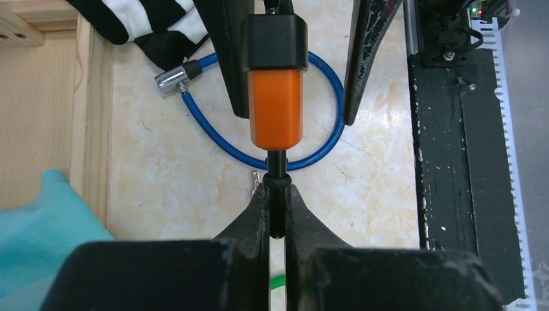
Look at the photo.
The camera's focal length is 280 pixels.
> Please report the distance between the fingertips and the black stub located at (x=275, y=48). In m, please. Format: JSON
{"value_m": 0.083}
